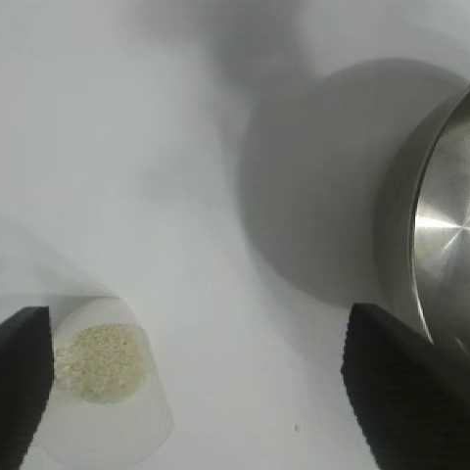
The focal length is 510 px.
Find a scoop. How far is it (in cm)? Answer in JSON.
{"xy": [104, 393], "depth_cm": 30.4}
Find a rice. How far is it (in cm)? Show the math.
Location: (100, 360)
Opposite edges: (103, 324), (103, 402)
Apparent size = 402 - 324 = 78 px
Actual size ~ 4.8 cm
Distance from the camera = focal length * actual size / apparent size = 510 * 4.8 / 78 = 31.4 cm
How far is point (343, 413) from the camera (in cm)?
35.9
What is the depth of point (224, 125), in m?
0.326
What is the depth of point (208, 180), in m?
0.326
